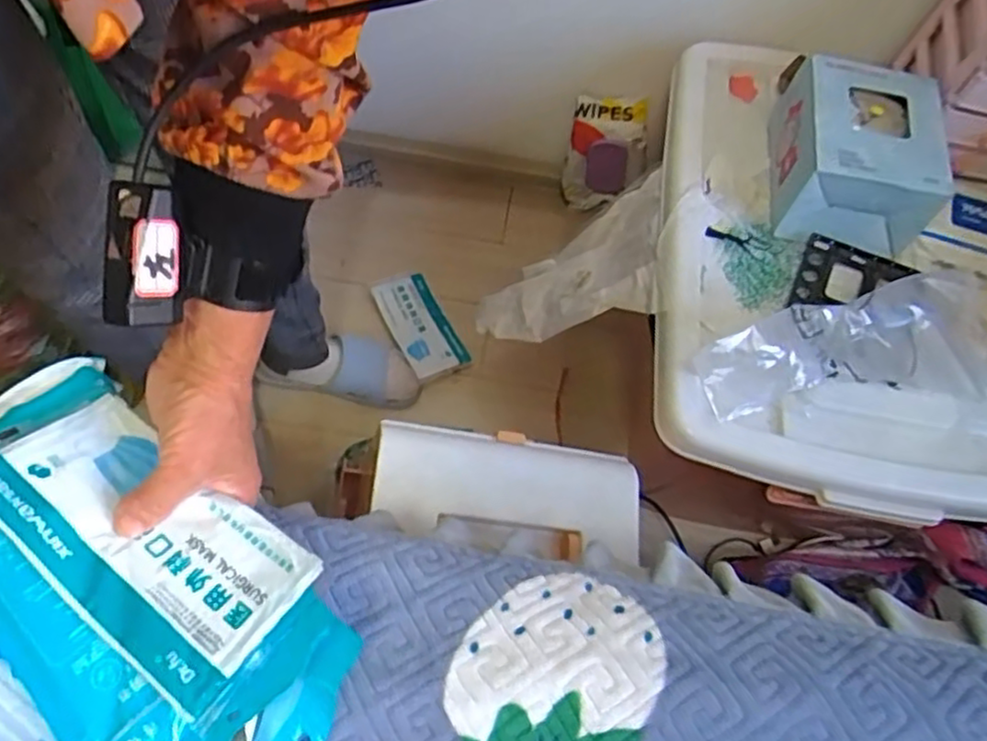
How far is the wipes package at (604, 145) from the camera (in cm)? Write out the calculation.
Edges: (587, 95), (587, 210)
Real size ≈ 19.0 cm
Size in the image = 210 - 95 = 115 px
Focal length ≈ 710 px
Distance = focal length × real size / size in the image = 710 × 19.0 / 115 = 117.3 cm
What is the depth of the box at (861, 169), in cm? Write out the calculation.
Edges: (861, 62), (861, 249)
Real size ≈ 21.1 cm
Size in the image = 249 - 62 = 187 px
Distance = focal length × real size / size in the image = 710 × 21.1 / 187 = 80.1 cm
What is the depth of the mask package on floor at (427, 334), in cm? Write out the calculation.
Edges: (390, 278), (447, 373)
Real size ≈ 17.5 cm
Size in the image = √((447 - 390)² + (373 - 278)²) = 111 px
Distance = focal length × real size / size in the image = 710 × 17.5 / 111 = 111.9 cm
